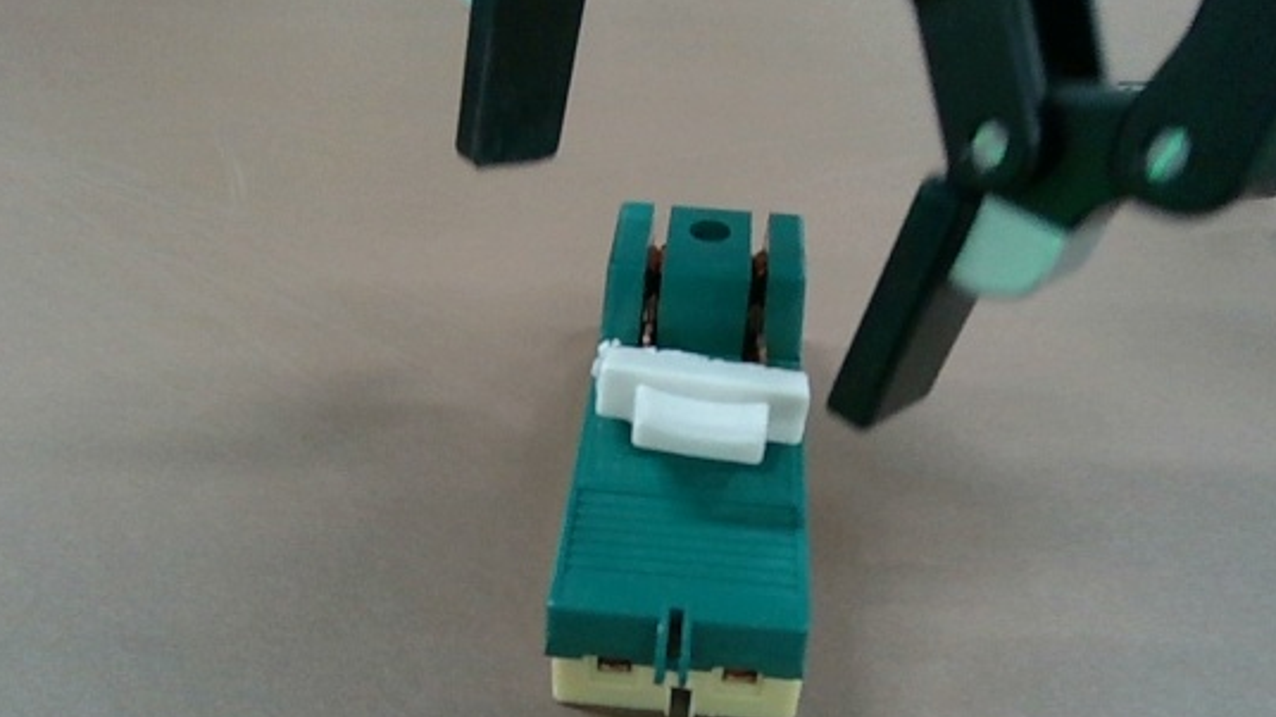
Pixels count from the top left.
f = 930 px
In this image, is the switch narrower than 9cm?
yes
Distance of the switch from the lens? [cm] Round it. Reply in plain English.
That's 16cm.
